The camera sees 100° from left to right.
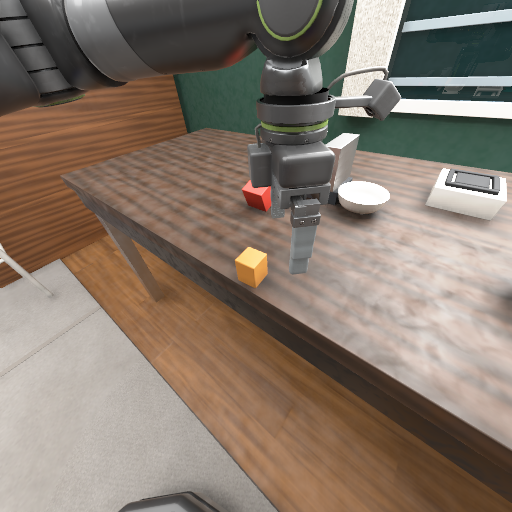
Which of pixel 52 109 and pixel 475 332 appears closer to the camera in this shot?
pixel 475 332

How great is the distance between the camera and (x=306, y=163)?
177 mm

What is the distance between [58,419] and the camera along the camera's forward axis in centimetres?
88.5

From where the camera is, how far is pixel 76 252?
170.5 cm

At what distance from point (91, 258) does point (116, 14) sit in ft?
6.14

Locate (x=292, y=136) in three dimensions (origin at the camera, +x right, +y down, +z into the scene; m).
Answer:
(0.031, -0.102, 0.185)

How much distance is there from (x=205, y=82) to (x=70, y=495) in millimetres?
2370

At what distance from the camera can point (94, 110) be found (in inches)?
57.86

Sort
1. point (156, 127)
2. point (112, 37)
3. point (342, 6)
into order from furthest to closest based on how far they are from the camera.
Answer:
point (156, 127), point (112, 37), point (342, 6)

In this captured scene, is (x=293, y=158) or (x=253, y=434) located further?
(x=253, y=434)

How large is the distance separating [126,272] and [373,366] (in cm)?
162.3

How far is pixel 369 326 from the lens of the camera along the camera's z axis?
0.996 ft

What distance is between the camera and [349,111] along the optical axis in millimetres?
1138

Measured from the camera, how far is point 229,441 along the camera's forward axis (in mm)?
811

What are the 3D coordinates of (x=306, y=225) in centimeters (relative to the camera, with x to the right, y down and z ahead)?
(4.7, -2.8, 20.1)

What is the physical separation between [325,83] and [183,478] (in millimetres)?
1892

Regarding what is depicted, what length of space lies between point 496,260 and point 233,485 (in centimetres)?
96.6

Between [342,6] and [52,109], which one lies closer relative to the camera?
[342,6]

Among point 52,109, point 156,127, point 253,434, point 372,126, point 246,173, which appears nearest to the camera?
point 246,173

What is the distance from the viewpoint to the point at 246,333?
1.12 meters

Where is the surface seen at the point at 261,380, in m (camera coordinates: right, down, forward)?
(0.024, 0.551, 0.955)

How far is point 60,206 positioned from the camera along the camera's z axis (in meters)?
1.53

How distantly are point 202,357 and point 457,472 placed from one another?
1011 mm
